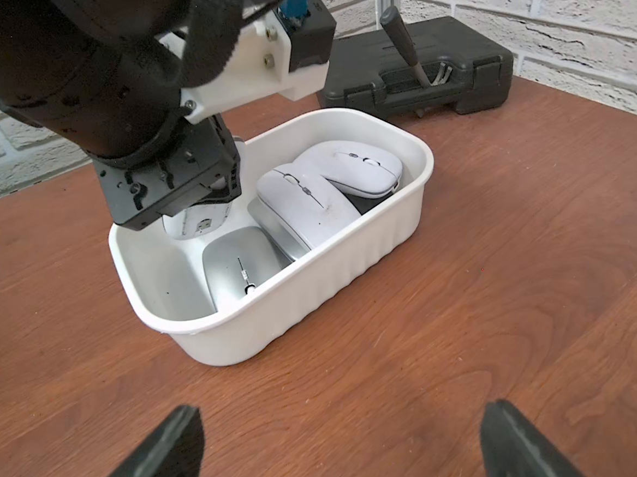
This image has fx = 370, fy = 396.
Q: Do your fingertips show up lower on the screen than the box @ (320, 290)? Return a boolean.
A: True.
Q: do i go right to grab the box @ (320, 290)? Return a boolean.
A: False
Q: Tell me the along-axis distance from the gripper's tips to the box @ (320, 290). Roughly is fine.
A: 15 cm.
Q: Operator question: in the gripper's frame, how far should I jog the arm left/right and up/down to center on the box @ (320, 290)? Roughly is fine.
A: Left by 2 cm, then down by 7 cm.
